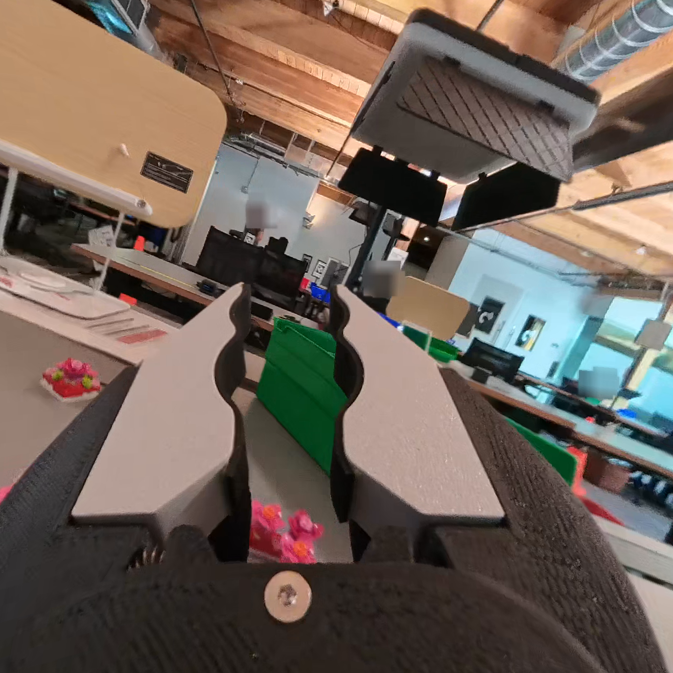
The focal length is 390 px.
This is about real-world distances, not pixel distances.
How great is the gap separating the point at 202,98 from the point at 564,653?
715 millimetres

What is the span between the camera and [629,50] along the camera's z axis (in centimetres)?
220.0

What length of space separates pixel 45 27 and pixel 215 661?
734 millimetres

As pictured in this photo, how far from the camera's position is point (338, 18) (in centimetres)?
397.7

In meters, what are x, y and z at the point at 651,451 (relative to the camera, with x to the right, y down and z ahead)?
(1.734, 0.638, 2.496)

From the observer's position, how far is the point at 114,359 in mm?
409

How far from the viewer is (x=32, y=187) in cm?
344.8

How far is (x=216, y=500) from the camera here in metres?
0.070

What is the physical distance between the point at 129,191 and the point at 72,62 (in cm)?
18.4

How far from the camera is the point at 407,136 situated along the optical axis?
0.556 meters

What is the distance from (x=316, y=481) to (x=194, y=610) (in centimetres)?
32.6

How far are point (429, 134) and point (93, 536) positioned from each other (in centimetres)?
58.0

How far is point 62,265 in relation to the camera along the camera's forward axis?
3.912 metres

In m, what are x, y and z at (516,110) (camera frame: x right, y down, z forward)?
(0.163, -0.213, 0.386)

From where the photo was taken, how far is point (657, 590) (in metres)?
0.560

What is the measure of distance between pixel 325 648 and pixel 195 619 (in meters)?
0.016

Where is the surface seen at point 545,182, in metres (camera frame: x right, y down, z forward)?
(0.219, -0.168, 0.452)

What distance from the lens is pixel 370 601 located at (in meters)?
0.052
